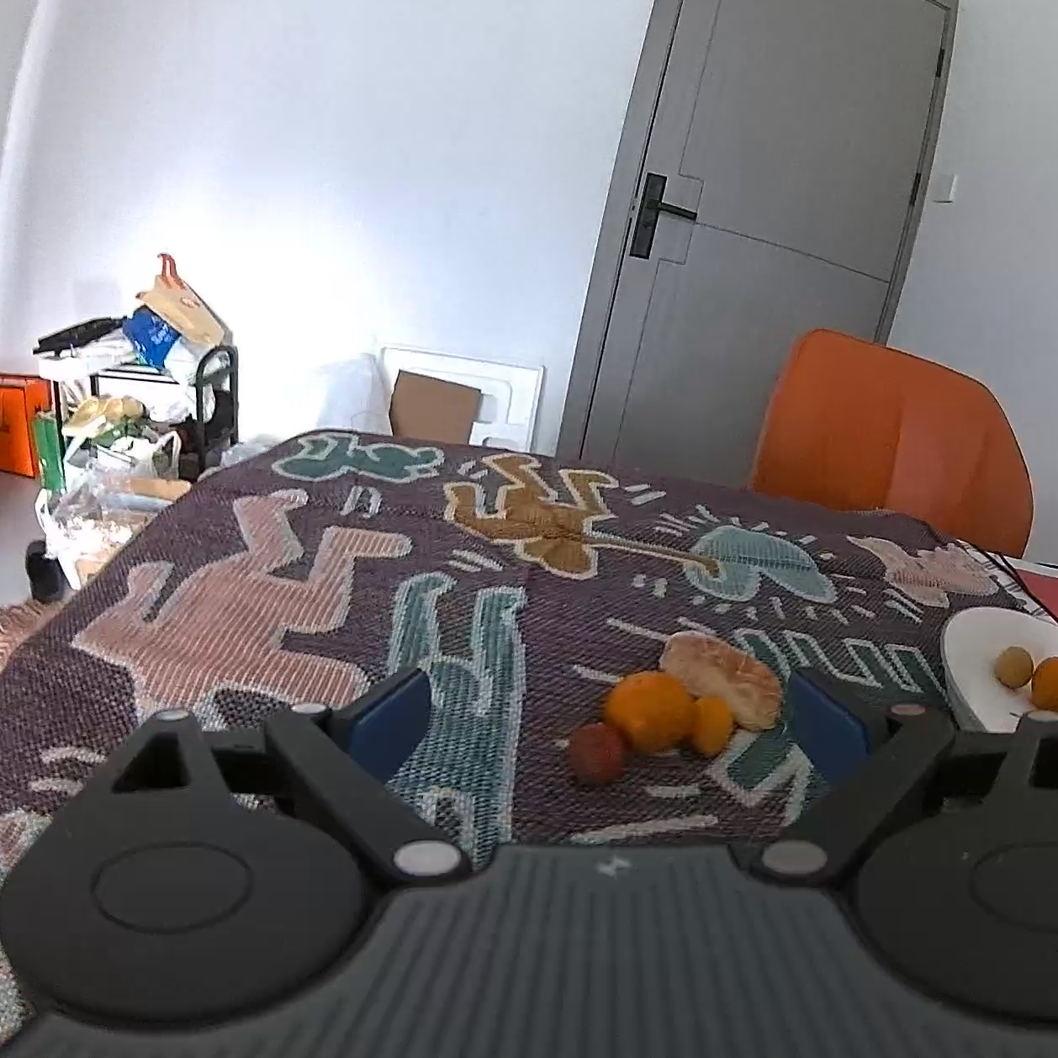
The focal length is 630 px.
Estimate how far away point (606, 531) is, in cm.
43.4
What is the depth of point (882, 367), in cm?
82.9
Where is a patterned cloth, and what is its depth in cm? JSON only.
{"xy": [331, 562], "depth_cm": 34.1}
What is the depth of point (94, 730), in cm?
18.4
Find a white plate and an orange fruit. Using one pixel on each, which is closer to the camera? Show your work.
White plate: pixel (976, 634), depth ≈ 35.9 cm
Orange fruit: pixel (649, 706), depth ≈ 25.5 cm
Compare the depths: 25.5 < 35.9
Answer: orange fruit
